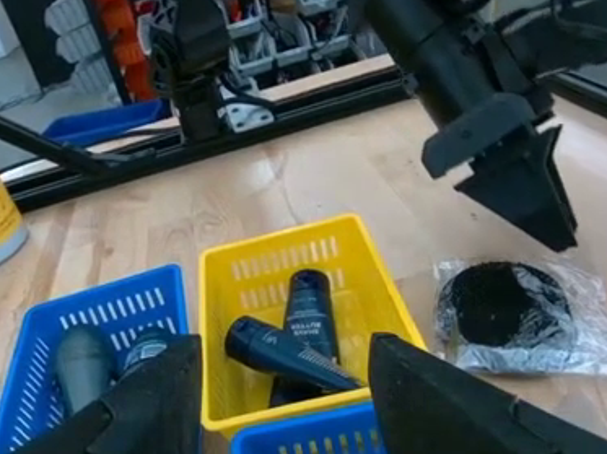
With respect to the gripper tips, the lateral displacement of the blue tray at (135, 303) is 80 millimeters left.
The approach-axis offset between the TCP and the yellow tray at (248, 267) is 249 millimeters.
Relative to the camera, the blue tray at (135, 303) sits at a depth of 370 millimeters.
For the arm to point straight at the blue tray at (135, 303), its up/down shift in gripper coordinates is 99 millimeters down.
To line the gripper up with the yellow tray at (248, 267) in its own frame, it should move 1 millimeter left and 75 millimeters down.
